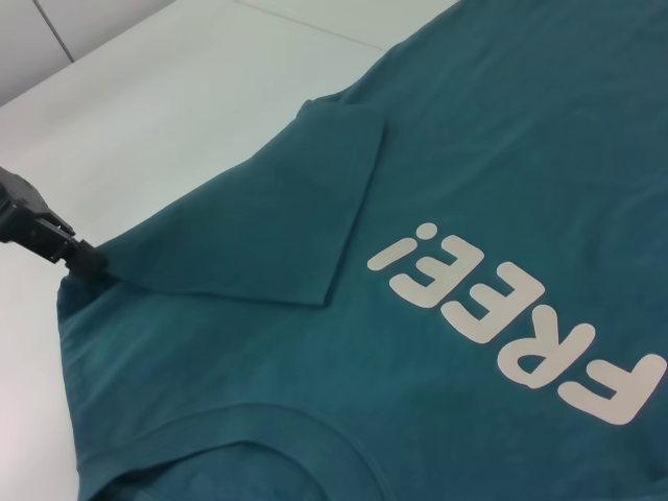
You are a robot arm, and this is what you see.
Locate a blue shirt and estimate the distance from the camera (centimeters). If it isn't there, say "missing".
(501, 125), 44.6 cm
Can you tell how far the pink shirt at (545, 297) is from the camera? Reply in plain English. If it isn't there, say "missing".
missing
